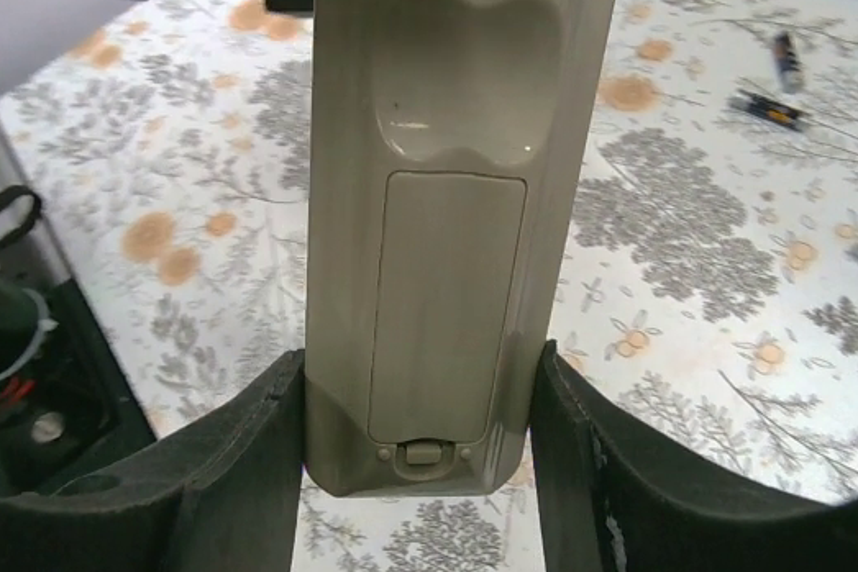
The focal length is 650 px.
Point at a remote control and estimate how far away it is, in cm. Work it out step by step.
Location: (445, 212)
Edges: (312, 184), (574, 191)
Apparent size = sqrt((574 - 312)**2 + (191 - 184)**2) = 262 px
Actual size ~ 4.6 cm
Depth = focal length * actual size / apparent size = 650 * 4.6 / 262 = 11.4 cm
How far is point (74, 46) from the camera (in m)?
0.603
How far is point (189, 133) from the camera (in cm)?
47.9
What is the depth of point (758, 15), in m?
0.403
